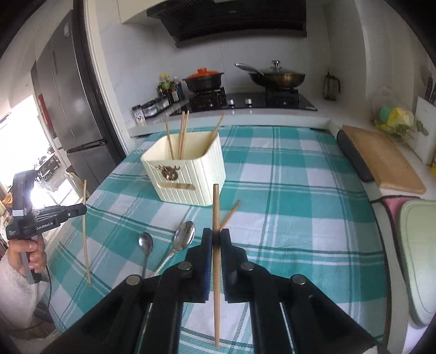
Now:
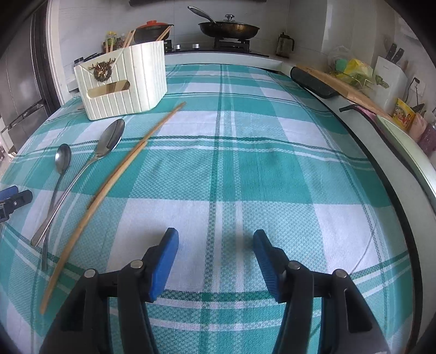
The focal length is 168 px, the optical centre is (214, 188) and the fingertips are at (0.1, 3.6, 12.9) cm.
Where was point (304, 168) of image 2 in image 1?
[314, 276]
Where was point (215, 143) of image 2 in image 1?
[258, 253]
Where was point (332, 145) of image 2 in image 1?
[350, 244]
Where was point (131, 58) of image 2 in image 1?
[194, 170]
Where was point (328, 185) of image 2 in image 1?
[327, 289]
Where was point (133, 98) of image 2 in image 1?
[198, 196]
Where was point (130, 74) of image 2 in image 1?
[195, 181]
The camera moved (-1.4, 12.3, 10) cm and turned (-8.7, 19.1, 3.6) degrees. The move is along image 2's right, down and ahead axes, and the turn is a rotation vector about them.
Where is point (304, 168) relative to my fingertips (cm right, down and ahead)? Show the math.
In image 1: (314, 276)
Lens distortion: too large to triangulate
Depth by eye ≈ 17.5 cm
Right of the camera ≈ 10.4 cm
Down from the camera ≈ -2.3 cm
Offset = (right, down, depth) - fingertips = (10.4, -2.3, 17.5) - (0.1, 3.6, 12.9) = (10.3, -5.9, 4.6) cm
Between the fingers? no
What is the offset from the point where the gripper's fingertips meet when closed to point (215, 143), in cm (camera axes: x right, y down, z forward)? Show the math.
In image 1: (258, 253)
Lens distortion: too large to triangulate
Depth by eye ≈ 19.7 cm
Right of the camera = (x - centre x) × depth / focal length = (215 - 214) × 19.7 / 168 = 0.1 cm
Down from the camera = (y - centre y) × depth / focal length = (143 - 188) × 19.7 / 168 = -5.3 cm
Offset = (right, down, depth) - fingertips = (0.1, -5.3, 19.7) - (0.1, 3.6, 12.9) = (0.0, -8.9, 6.8) cm
Between the fingers? no
